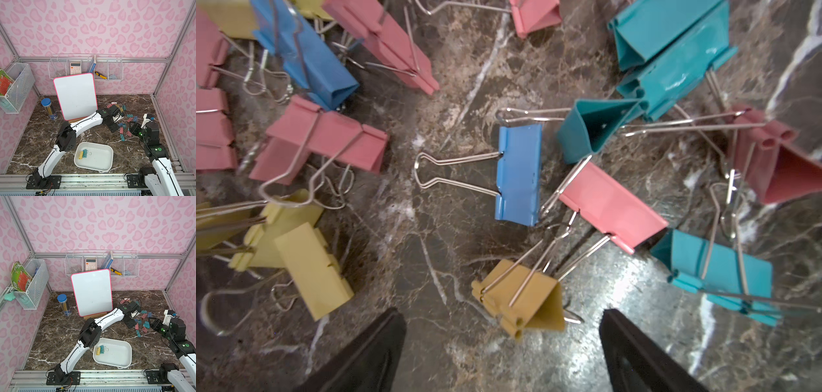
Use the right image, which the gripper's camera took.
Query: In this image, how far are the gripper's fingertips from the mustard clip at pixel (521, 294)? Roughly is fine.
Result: 0.02 metres
